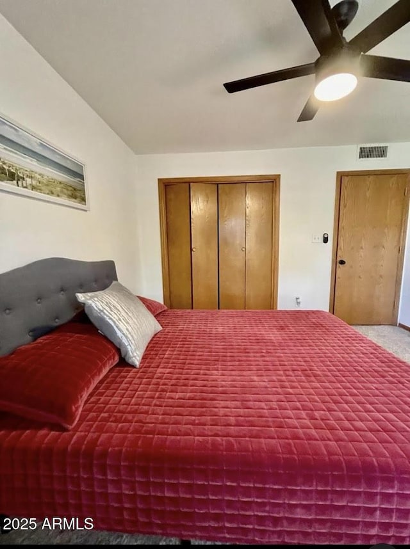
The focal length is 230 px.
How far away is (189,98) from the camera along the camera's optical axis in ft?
6.11

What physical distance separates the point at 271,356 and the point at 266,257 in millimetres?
2064

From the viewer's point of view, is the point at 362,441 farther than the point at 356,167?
No

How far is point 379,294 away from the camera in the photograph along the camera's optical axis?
307 cm

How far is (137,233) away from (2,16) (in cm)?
209

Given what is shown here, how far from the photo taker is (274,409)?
0.88 m

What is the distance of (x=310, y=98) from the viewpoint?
152 centimetres

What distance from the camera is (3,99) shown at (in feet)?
3.89

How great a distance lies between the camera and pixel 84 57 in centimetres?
145

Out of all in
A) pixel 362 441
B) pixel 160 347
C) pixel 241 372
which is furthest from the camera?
pixel 160 347

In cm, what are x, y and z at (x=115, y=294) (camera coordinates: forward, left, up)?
(147, 58, -13)

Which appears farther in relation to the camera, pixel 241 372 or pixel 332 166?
pixel 332 166

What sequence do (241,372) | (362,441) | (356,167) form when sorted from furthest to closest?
1. (356,167)
2. (241,372)
3. (362,441)

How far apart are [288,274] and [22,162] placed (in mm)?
2954

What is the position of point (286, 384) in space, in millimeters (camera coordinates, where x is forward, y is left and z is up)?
(1030, -367, -498)

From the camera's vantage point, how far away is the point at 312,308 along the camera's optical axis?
3182 mm

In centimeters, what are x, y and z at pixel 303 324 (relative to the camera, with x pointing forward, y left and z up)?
(175, -76, -39)

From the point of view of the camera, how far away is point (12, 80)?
124 centimetres

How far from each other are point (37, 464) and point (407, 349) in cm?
327

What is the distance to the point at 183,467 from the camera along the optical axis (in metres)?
0.70

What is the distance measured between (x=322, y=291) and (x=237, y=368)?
246 cm

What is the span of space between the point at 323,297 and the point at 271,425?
2.75 metres

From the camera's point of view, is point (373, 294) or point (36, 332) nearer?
point (36, 332)
